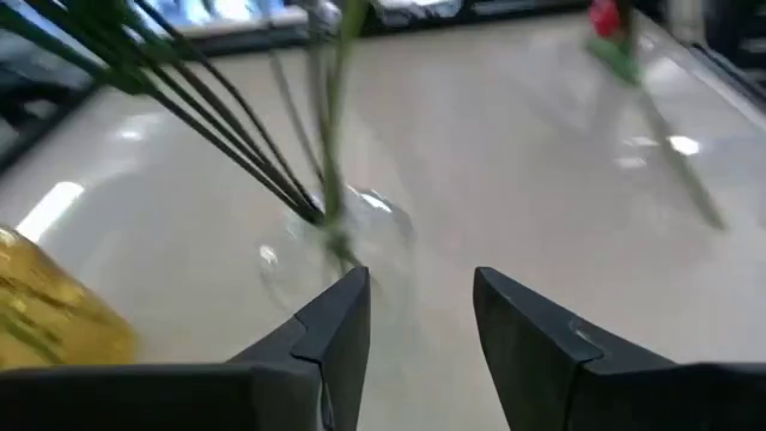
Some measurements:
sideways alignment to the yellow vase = 17.5 centimeters to the left.
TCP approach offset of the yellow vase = 6.7 centimeters.
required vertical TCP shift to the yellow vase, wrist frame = 6.3 centimeters down.
